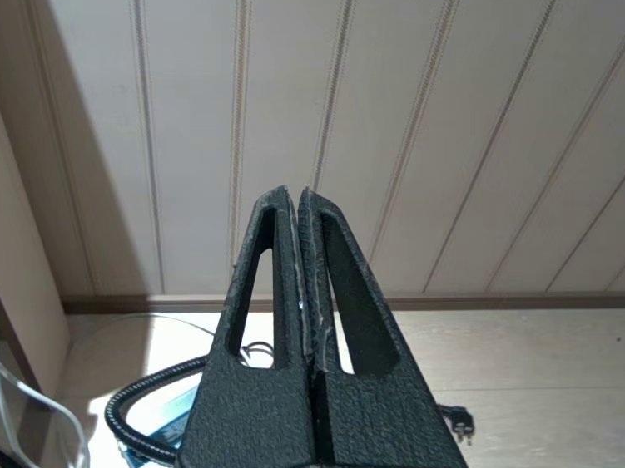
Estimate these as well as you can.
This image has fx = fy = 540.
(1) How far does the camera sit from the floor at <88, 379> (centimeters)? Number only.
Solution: 85.2
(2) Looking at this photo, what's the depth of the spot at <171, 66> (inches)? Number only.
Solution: 24.6
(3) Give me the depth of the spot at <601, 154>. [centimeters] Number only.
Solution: 75.3
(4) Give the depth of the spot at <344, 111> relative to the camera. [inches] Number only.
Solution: 26.9
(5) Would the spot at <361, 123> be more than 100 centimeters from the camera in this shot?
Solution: no
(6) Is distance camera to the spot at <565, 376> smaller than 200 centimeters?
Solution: yes
